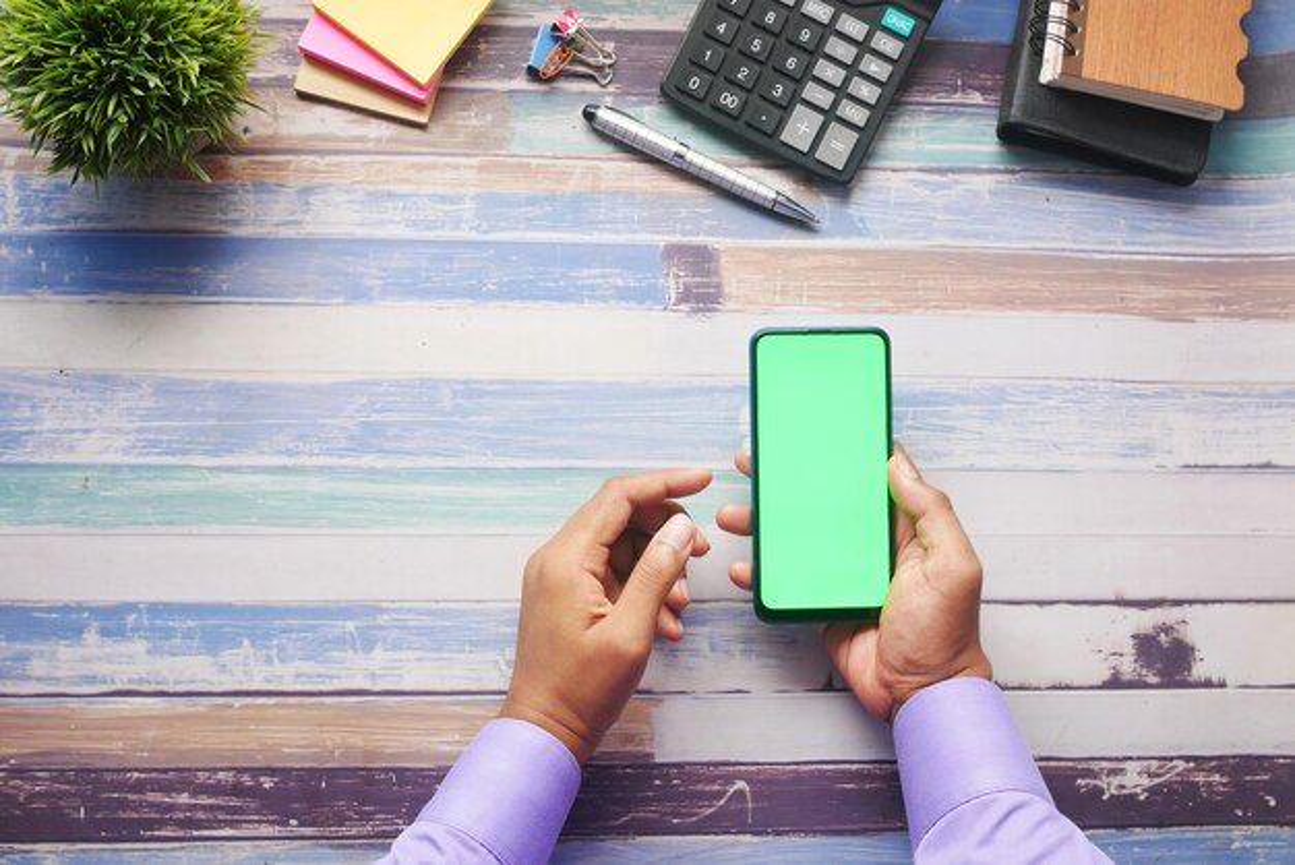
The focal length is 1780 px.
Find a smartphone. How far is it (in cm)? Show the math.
Pixel: (820, 472)
Edges: (820, 330), (822, 619)
Apparent size = √((822 − 820)² + (619 − 330)²) = 289 px
Physical size ≈ 15.2 cm
Distance = focal length × physical size / apparent size = 1780 × 15.2 / 289 = 93.6 cm
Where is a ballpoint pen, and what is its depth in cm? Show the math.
Pixel: (691, 162)
Edges: (584, 110), (818, 220)
Apparent size = √((818 − 584)² + (220 − 110)²) = 259 px
Physical size ≈ 14.2 cm
Distance = focal length × physical size / apparent size = 1780 × 14.2 / 259 = 97.6 cm
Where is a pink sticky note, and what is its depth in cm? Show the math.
Pixel: (358, 61)
Edges: (305, 32), (431, 98)
Apparent size = √((431 − 305)² + (98 − 32)²) = 142 px
Physical size ≈ 7.8 cm
Distance = focal length × physical size / apparent size = 1780 × 7.8 / 142 = 97.8 cm
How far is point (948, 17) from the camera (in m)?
1.009
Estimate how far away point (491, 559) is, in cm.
96.7
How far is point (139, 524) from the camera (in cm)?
96.5
